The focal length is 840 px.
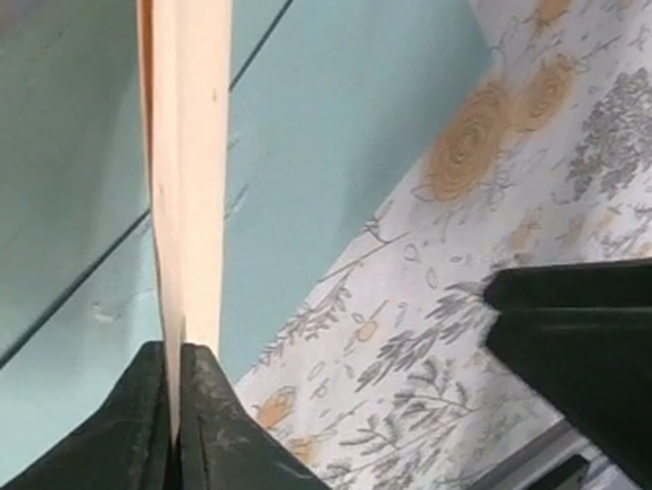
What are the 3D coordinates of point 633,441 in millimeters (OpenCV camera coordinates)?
(81, 53, 241)

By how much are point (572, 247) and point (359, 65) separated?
0.206 metres

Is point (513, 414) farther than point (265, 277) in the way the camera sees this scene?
Yes

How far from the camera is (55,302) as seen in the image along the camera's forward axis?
20.8 centimetres

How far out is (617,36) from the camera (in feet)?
1.135

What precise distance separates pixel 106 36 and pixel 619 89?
0.252m

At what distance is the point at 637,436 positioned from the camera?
0.241 m

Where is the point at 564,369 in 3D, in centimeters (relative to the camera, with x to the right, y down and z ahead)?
(6.4, 3.4, 24.3)

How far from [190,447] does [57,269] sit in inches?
4.80

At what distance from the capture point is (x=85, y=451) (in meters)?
0.090

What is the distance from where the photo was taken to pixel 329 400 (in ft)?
1.084

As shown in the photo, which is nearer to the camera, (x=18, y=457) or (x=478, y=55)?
(x=18, y=457)

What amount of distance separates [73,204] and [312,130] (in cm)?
7.9

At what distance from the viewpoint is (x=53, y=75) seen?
6.94 inches

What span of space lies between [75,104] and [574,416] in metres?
0.158

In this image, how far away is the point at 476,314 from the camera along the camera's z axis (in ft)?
1.257

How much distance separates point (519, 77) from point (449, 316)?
104 mm

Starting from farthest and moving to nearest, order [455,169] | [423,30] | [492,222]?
[492,222], [455,169], [423,30]

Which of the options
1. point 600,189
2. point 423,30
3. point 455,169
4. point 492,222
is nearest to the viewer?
point 423,30

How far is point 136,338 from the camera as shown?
0.235 metres

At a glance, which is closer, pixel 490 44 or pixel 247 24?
pixel 247 24

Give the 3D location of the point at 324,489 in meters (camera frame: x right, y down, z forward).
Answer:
(-0.001, 0.024, 0.084)

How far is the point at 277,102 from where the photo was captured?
0.756 feet
